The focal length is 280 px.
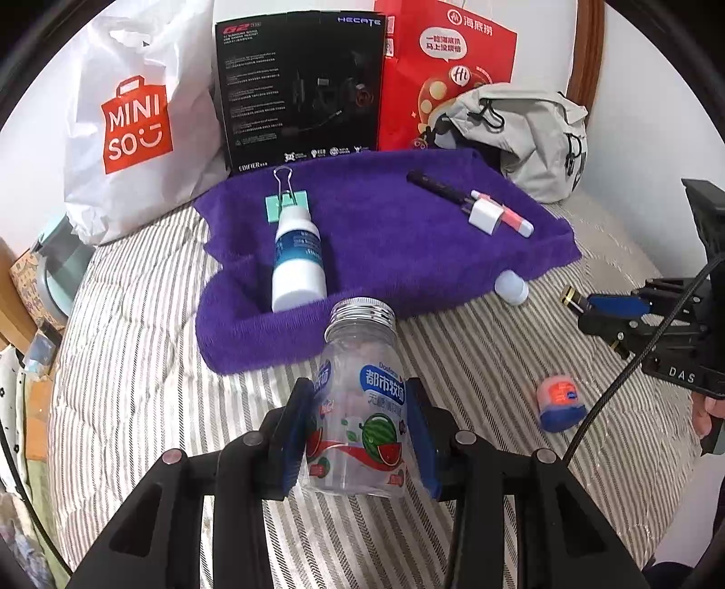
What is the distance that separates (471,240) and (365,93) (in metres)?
0.246

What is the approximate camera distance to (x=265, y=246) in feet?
0.770

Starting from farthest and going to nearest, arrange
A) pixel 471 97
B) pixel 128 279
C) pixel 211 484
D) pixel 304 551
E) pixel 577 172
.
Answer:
pixel 577 172 → pixel 471 97 → pixel 128 279 → pixel 304 551 → pixel 211 484

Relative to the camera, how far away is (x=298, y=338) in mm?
162

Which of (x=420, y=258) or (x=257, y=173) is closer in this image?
(x=420, y=258)

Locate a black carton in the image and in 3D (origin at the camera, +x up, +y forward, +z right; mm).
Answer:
[299,86], at (284, 255, -73)

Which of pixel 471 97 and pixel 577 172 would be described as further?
pixel 577 172

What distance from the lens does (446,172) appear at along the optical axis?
1.087ft

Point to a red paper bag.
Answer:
[449,68]

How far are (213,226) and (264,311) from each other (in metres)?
0.103

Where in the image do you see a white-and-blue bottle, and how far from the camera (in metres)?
(297, 263), 0.175 metres

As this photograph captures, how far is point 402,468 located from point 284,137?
0.380 meters

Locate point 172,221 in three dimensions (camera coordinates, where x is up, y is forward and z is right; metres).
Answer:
(0.117, 0.277, -0.232)

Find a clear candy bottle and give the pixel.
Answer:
[360, 399]

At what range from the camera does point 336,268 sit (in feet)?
0.722

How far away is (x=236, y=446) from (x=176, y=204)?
0.329 meters

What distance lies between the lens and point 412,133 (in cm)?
33.3

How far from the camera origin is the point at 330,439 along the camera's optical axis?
8.0 centimetres

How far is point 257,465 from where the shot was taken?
0.222ft

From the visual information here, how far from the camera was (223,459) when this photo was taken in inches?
2.53

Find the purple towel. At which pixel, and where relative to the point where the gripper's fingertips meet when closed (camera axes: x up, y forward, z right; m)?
[385, 236], offset (0.107, 0.117, 0.025)

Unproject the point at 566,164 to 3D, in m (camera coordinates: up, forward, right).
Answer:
(0.219, 0.275, 0.302)

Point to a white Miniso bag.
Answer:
(132, 123)
